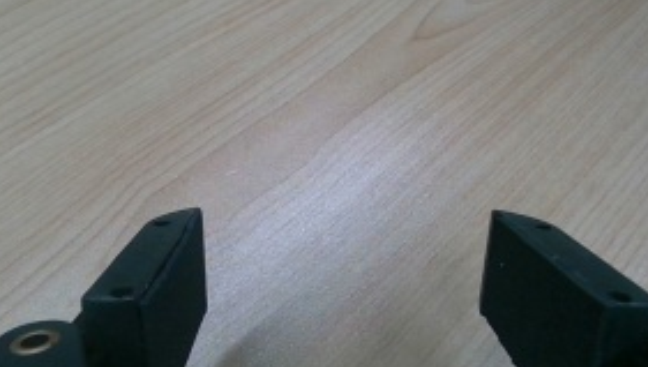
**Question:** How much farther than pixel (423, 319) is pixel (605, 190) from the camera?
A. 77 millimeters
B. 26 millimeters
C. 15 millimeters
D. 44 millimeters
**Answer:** B

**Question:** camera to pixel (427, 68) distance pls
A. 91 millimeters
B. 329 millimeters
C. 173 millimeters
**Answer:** C

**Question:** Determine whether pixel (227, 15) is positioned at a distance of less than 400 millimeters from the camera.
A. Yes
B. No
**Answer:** A

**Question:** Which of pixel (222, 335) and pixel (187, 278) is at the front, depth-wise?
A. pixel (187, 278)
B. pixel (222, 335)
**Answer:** A

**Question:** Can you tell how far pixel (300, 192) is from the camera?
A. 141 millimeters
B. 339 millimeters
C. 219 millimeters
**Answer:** A

